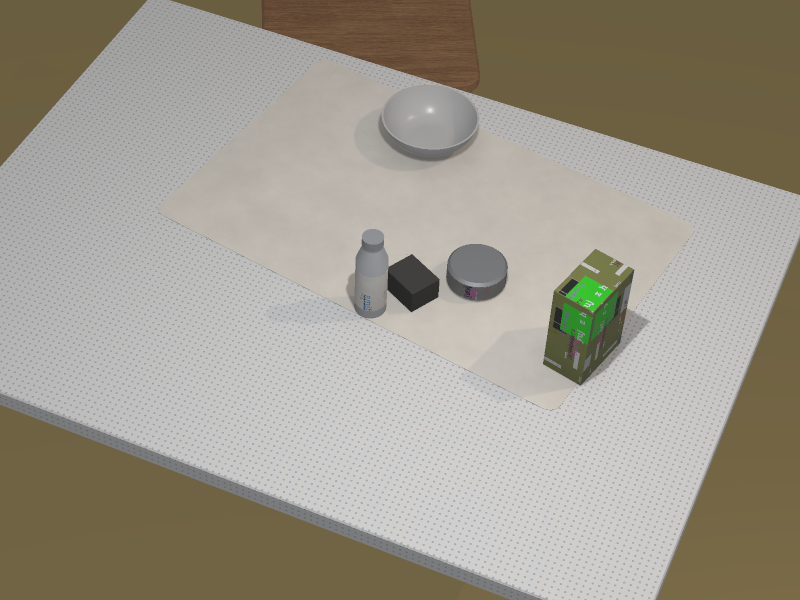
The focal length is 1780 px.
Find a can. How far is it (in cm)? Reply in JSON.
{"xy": [476, 272], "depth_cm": 247.6}
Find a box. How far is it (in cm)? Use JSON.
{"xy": [412, 283], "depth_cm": 245.3}
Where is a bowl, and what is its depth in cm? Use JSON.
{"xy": [430, 120], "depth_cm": 273.6}
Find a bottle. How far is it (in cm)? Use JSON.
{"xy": [371, 275], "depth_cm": 239.4}
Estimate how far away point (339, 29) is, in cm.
366.7
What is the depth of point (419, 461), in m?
2.29
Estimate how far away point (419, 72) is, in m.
3.58
